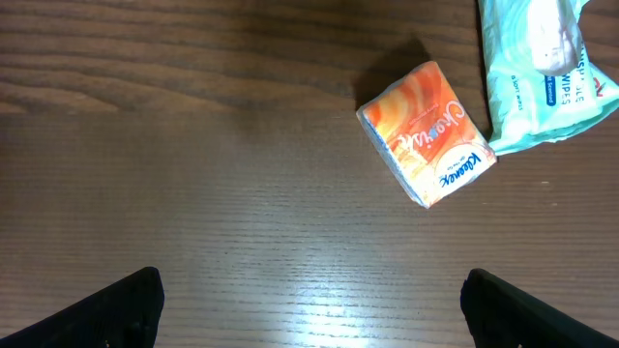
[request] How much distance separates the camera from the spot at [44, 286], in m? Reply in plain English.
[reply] The z-distance from the camera to the spot at [44, 286] is 0.220 meters.
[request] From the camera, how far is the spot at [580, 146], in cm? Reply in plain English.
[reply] The camera is separated from the spot at [580, 146] by 21.5 centimeters.
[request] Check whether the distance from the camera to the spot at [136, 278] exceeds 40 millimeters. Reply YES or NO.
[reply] YES
